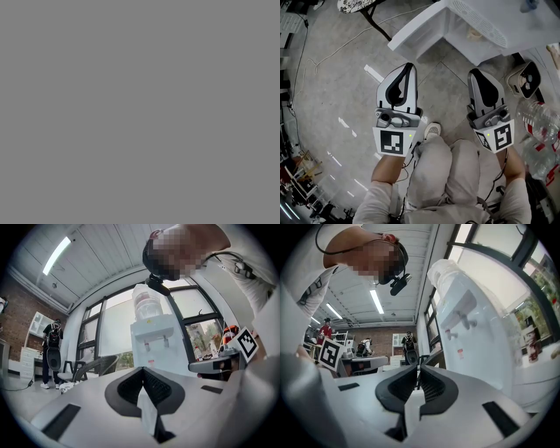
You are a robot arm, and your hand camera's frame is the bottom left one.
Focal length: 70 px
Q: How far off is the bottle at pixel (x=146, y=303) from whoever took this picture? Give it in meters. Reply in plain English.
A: The camera is separated from the bottle at pixel (x=146, y=303) by 0.512 m.
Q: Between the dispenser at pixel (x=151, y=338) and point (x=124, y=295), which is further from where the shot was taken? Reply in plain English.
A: Of point (x=124, y=295) and the dispenser at pixel (x=151, y=338), the one with the larger depth is point (x=124, y=295).
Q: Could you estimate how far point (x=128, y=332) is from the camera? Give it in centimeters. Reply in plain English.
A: The estimated depth of point (x=128, y=332) from the camera is 124.9 cm.
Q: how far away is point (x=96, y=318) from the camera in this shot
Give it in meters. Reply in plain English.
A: From the lens, point (x=96, y=318) is about 1.710 m away.
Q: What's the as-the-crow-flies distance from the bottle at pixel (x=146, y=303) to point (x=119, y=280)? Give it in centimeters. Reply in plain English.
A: Taking depth into account, the bottle at pixel (x=146, y=303) and point (x=119, y=280) are 174.0 cm apart.
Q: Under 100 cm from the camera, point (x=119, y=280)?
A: Nope.
